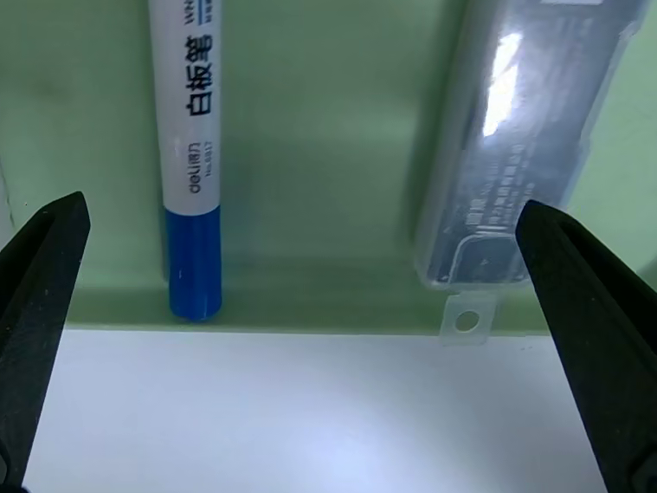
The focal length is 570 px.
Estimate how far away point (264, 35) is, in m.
0.14
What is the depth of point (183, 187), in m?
0.14
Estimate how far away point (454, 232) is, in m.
0.16
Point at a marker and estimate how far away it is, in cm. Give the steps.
Position in the image: (196, 126)
Edges: (157, 124), (219, 124)
Apparent size = 219 - 157 = 62 px
Real size: about 1.5 cm
Depth = focal length * real size / apparent size = 570 * 1.5 / 62 = 13.8 cm
